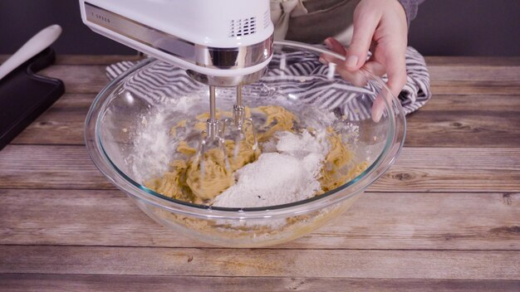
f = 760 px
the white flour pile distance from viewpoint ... 29.5 inches
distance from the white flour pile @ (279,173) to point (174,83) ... 7.0 inches
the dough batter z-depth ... 30.7 inches
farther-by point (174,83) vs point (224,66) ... 9.2 inches
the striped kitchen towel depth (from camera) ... 33.5 inches
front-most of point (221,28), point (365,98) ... point (221,28)
